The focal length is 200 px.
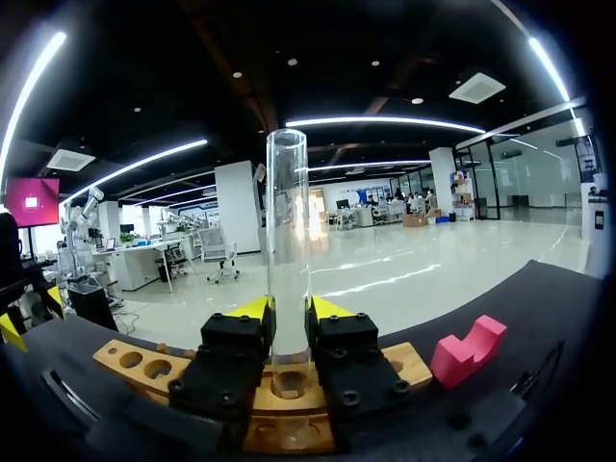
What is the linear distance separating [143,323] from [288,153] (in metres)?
2.436

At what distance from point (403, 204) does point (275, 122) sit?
14.530ft

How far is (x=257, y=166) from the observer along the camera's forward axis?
5321mm

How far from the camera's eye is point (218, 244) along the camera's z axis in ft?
10.000

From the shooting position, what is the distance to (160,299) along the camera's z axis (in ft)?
7.346

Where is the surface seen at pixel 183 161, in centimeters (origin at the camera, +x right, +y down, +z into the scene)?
(-283.2, -158.4, 440.1)

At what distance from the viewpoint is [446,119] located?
3.304 metres

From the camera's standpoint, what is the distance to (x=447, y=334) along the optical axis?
0.572 ft

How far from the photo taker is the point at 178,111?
2339mm

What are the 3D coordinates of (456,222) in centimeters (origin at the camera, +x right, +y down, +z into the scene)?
(449.5, -3.2, 437.9)

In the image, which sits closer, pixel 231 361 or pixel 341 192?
pixel 231 361

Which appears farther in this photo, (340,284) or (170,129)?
(170,129)

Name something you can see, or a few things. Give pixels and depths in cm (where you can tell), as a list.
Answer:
- wooden rack [131,362]
- pink block [468,350]
- test tube [289,241]: 9.6 cm

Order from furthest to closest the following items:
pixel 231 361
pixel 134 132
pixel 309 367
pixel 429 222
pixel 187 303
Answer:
pixel 429 222 > pixel 134 132 > pixel 187 303 > pixel 309 367 > pixel 231 361

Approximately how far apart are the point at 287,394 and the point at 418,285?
2.432 meters

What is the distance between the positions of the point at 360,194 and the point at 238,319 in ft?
19.104

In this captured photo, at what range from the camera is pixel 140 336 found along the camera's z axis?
4.224ft

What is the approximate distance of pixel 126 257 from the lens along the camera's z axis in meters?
2.512
